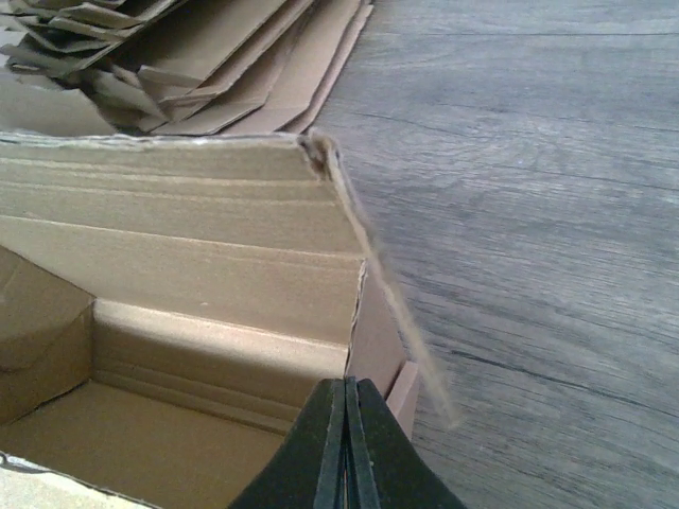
- Which sits further from the lens, the point at <279, 333> or the point at <396, 197>? Return JSON.
- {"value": "point at <396, 197>"}
- The point at <351, 287> is less than 9 cm from camera, true? Return JSON.
- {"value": false}
- What's the depth of the point at <362, 70> in this frame in cm? Return JSON.
- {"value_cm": 30.9}
